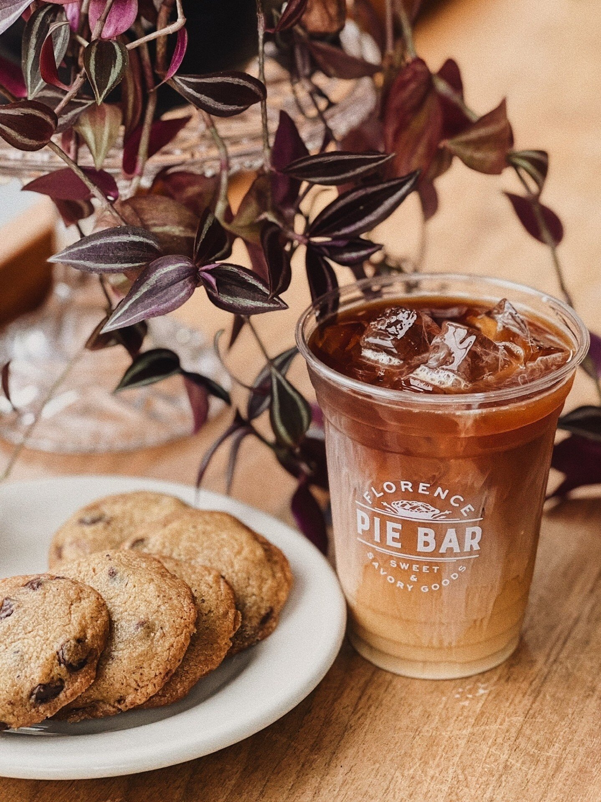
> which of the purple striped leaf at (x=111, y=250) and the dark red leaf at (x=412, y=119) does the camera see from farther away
The dark red leaf
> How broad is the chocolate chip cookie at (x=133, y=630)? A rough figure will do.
~2 inches
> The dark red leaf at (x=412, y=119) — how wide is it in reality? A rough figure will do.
~1 inch
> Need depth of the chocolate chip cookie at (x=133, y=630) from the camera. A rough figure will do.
~19 inches
